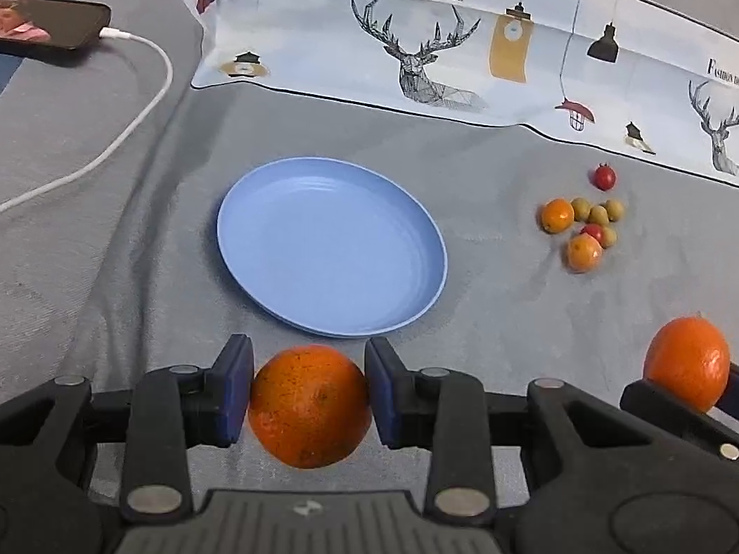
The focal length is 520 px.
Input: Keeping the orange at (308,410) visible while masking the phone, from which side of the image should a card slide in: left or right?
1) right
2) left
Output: 2
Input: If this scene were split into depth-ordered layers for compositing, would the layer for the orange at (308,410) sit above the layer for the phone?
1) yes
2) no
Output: 1
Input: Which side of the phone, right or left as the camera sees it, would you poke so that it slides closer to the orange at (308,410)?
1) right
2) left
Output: 2
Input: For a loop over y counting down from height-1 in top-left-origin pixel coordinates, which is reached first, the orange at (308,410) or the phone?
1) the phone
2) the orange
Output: 2
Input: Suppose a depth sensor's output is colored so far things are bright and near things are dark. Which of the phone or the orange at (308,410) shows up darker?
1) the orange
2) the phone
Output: 1
